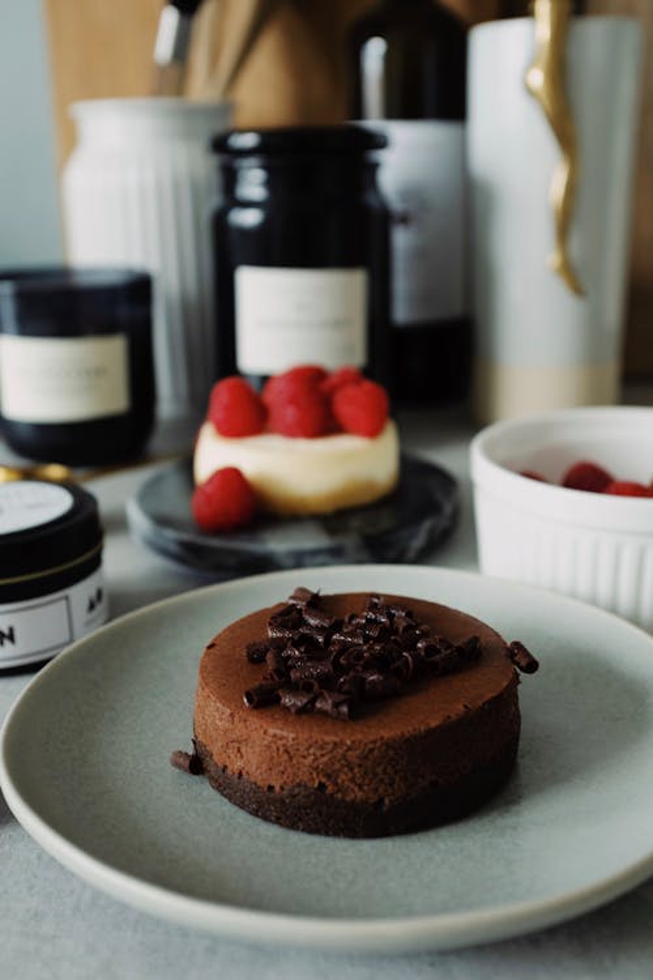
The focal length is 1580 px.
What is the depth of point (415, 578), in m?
0.52
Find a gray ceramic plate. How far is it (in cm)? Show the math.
Location: (297, 535)
Endpoints: (132, 532), (453, 519)
Apparent size = √((453 - 132)² + (532 - 519)²) = 321 px
Actual size ≈ 11.7 cm
Distance = focal length × actual size / apparent size = 1580 × 11.7 / 321 = 57.6 cm
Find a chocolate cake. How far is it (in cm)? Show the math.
Location: (358, 712)
Endpoints: (196, 718), (517, 710)
Apparent size = √((517 - 196)² + (718 - 710)²) = 321 px
Actual size ≈ 8.9 cm
Distance = focal length × actual size / apparent size = 1580 × 8.9 / 321 = 43.8 cm
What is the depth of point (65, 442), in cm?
68.0
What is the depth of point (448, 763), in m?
0.43
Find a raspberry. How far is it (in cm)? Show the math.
Location: (291, 383)
Endpoints: (261, 396), (324, 370)
Apparent size = √((324 - 261)² + (396 - 370)²) = 68 px
Actual size ≈ 2.6 cm
Distance = focal length × actual size / apparent size = 1580 × 2.6 / 68 = 60.4 cm
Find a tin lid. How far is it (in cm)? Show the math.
Location: (301, 140)
Endpoints: (212, 143), (385, 139)
Apparent size = √((385 - 212)² + (143 - 139)²) = 173 px
Actual size ≈ 7.3 cm
Distance = focal length × actual size / apparent size = 1580 × 7.3 / 173 = 66.7 cm
